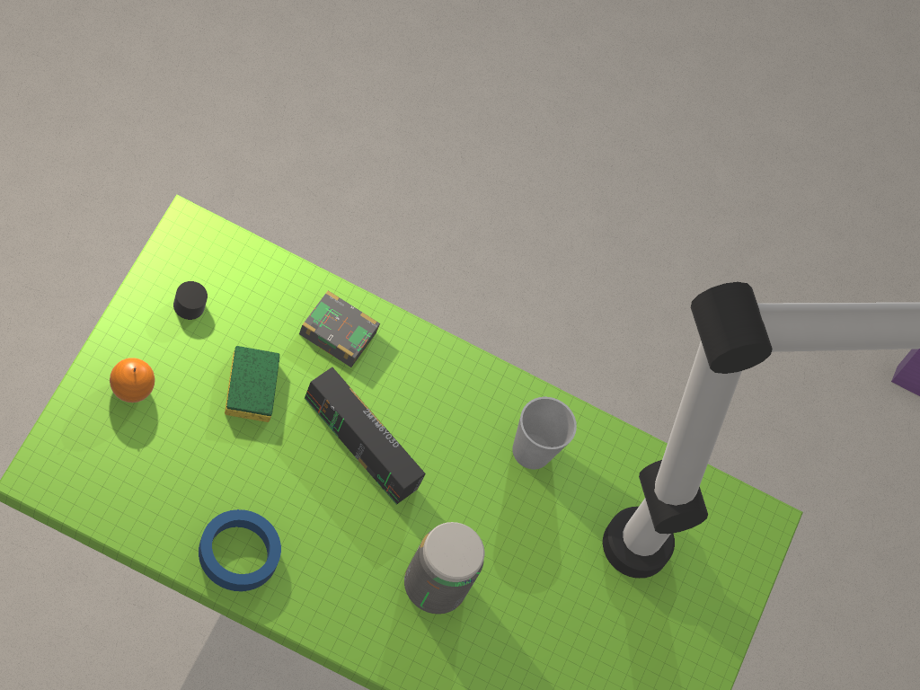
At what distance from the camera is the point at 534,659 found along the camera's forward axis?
318.6cm

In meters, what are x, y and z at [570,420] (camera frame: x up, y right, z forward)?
(-0.103, 0.149, 3.269)

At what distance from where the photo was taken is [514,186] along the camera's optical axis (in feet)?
14.505

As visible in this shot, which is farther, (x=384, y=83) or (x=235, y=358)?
(x=384, y=83)

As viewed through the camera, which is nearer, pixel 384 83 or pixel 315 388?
pixel 315 388

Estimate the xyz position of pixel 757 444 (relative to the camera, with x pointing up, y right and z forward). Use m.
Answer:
(-0.176, 0.528, 4.284)

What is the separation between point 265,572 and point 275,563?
0.061 ft

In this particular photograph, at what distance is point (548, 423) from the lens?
330.9 centimetres

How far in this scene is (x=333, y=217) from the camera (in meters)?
4.304

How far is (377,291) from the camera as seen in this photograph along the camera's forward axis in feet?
13.959

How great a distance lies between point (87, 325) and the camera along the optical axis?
409.8 cm

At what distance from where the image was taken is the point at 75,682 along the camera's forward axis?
3.806 metres

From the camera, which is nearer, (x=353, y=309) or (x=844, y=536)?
(x=353, y=309)

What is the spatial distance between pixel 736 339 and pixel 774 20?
2205 mm

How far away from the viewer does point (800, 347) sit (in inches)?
107.65

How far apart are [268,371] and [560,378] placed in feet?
3.553

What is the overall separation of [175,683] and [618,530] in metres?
0.929
